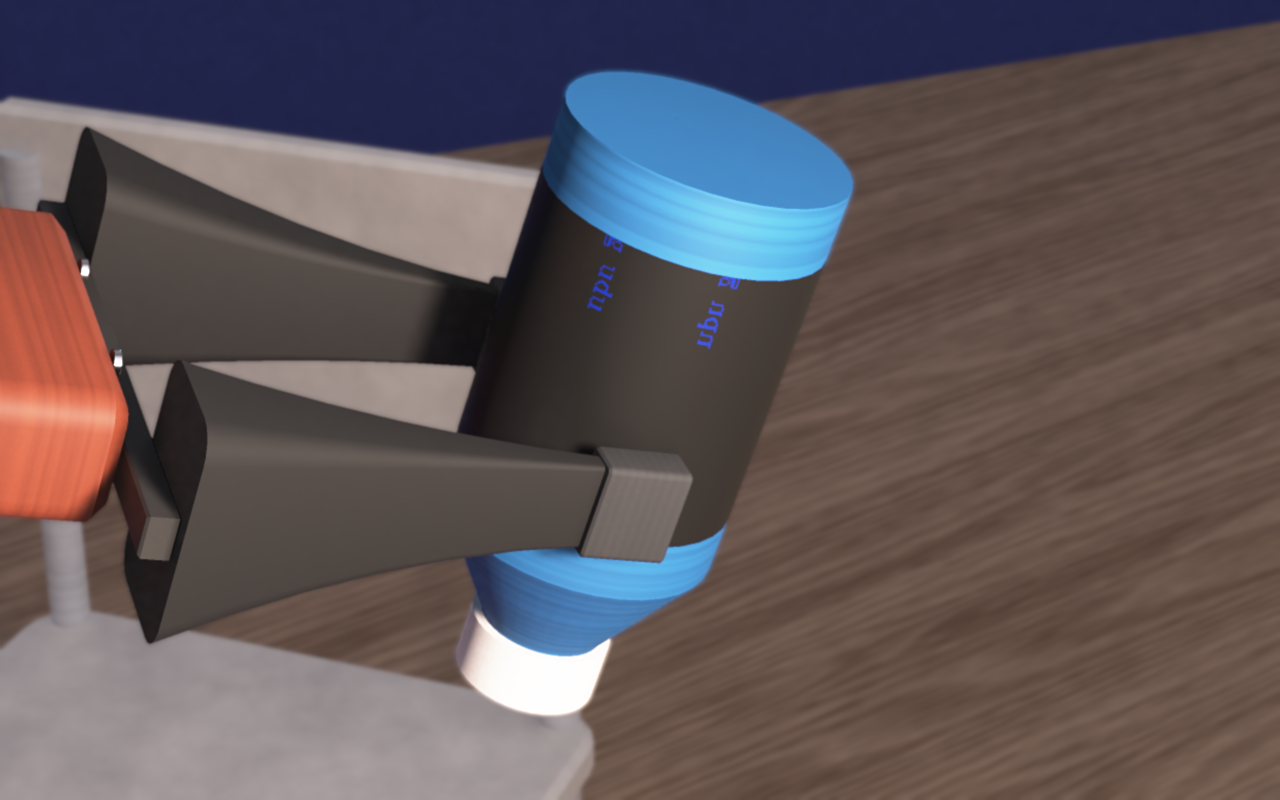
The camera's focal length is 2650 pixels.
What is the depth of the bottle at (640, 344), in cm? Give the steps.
Physical size ≈ 13.2 cm
Endpoints: (519, 709), (725, 93)
Size in pixels = √((725 - 519)² + (709 - 93)²) = 650 px
Distance from the camera = focal length × physical size / size in pixels = 2650 × 13.2 / 650 = 53.8 cm
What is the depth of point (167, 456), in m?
0.450
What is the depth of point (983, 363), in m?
3.376
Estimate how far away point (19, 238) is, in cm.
48.9
